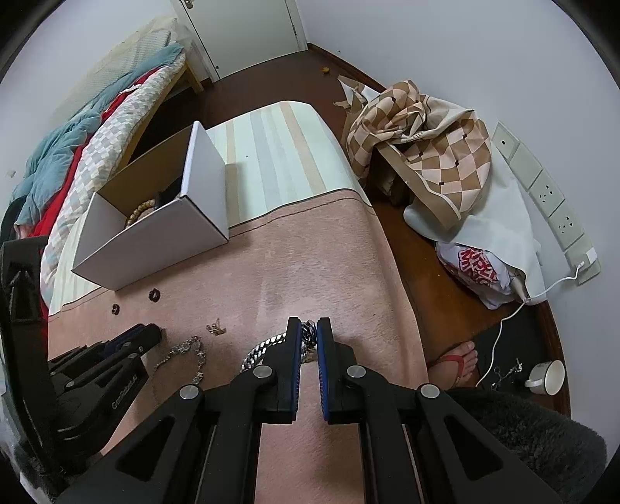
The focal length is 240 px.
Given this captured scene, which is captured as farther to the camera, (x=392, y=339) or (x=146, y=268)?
(x=146, y=268)

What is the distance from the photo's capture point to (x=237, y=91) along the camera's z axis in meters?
1.346

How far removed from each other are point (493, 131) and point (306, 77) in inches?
50.79

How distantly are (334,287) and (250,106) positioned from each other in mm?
1423

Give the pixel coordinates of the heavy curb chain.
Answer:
[255,353]

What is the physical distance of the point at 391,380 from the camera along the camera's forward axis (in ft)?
0.458

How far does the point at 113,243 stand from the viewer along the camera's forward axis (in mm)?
156

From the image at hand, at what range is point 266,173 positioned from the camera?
9.21 inches

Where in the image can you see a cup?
(546, 376)

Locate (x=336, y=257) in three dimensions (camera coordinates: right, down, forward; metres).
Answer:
(0.021, -0.005, 0.182)

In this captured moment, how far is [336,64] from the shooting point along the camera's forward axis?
123.5 cm

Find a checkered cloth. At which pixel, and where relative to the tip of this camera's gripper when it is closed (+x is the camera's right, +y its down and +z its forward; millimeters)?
[426, 147], offset (311, -342, 395)

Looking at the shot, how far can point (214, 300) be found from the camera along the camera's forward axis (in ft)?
0.616

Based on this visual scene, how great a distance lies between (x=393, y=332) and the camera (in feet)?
0.507

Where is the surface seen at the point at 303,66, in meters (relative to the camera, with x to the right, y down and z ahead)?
(-0.039, -1.481, 1.345)

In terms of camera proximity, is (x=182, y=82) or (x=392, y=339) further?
(x=182, y=82)

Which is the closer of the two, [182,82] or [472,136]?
[472,136]

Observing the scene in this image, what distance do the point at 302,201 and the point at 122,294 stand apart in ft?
0.757

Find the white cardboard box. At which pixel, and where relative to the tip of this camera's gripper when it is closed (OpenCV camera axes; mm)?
(155, 240), offset (-133, -56, 45)

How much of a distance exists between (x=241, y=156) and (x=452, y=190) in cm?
43.8

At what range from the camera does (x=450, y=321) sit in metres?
0.524
